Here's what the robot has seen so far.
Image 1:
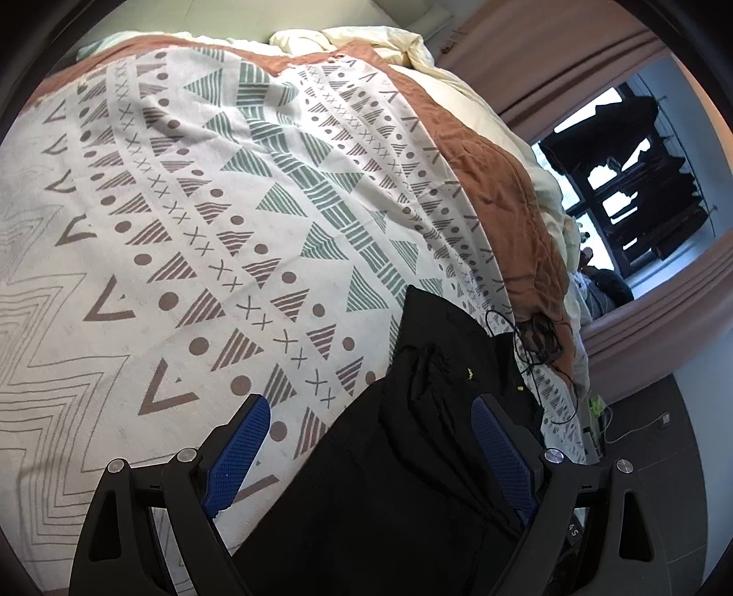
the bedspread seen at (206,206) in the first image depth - 247 mm
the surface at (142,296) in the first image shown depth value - 167 mm
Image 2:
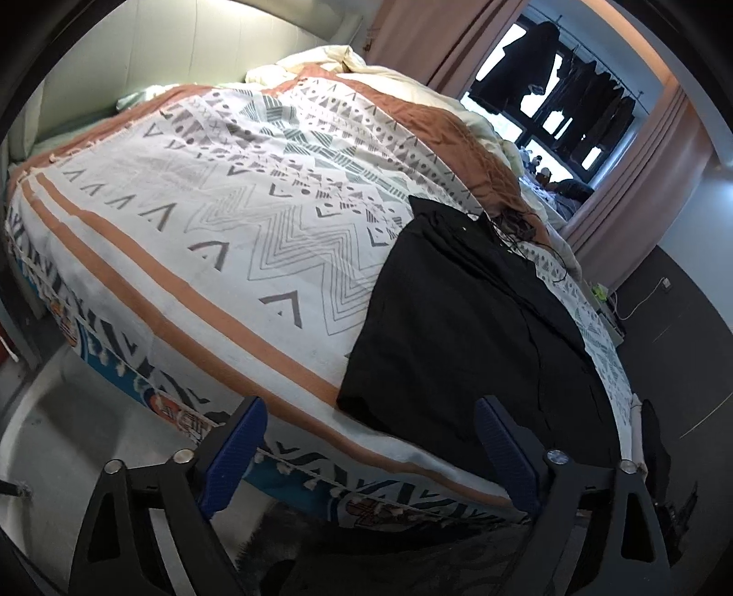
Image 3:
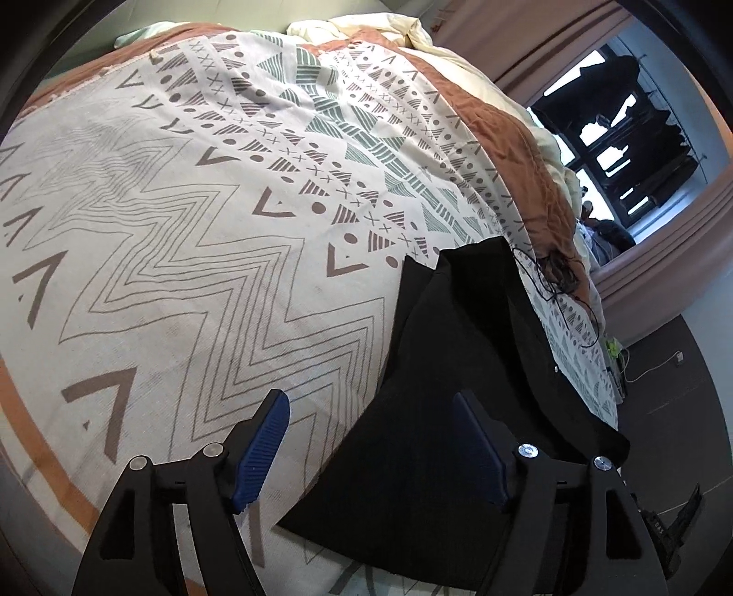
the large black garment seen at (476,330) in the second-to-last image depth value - 343 mm
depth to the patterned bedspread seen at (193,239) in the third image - 161 mm
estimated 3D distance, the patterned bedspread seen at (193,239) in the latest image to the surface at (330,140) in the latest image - 316 mm
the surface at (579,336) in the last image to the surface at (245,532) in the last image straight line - 969 mm
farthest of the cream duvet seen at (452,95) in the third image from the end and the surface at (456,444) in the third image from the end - the cream duvet seen at (452,95) in the third image from the end
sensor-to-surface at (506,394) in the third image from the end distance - 454 mm
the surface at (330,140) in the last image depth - 376 mm
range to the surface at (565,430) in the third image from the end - 643 mm
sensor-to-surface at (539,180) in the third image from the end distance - 561 mm
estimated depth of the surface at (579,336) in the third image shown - 723 mm
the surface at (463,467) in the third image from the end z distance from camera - 294 mm
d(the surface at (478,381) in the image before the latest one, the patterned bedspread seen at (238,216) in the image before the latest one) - 320 mm
